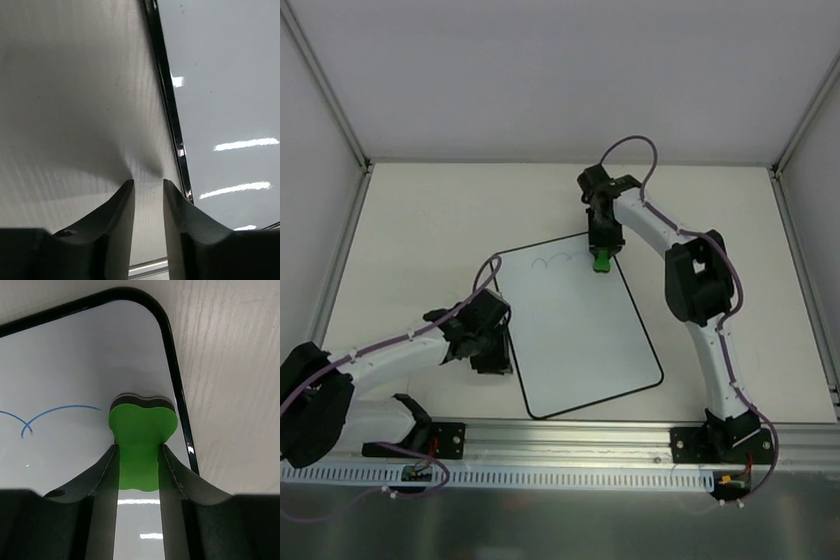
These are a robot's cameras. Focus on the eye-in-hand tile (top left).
The horizontal offset in the image from the tool tip to the whiteboard near <250, 94> is 2.3 inches to the right.
The approach-axis offset between the TCP and the whiteboard near <250, 94> is 1.3 inches.
